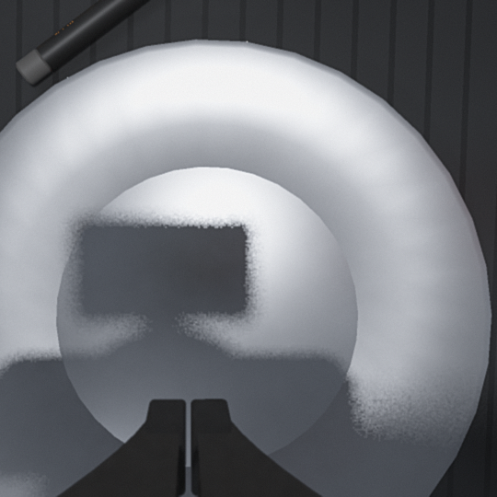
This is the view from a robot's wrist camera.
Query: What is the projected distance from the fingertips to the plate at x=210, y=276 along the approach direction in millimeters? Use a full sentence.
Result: Measured along the approach axis, the fingertips are short of the plate at x=210, y=276 by 96 millimeters.
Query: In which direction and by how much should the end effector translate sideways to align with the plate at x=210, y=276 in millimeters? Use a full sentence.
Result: Laterally, the plate at x=210, y=276 lies away from the gripper tips by 11 millimeters right.
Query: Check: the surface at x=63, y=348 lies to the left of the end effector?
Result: Yes.
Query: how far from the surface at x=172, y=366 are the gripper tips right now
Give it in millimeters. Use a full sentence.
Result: From the fingertips, the distance to the surface at x=172, y=366 comes to 97 millimeters.
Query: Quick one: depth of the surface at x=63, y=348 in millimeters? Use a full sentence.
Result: The surface at x=63, y=348 appears at a camera distance of 210 millimeters.
